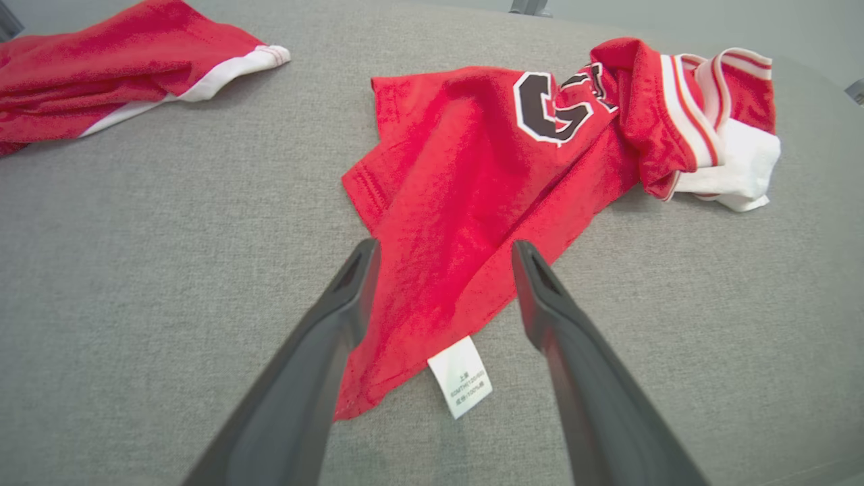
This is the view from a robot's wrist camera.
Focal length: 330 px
In reality, the white label @ (460, 376) is 0.025 metres wide.
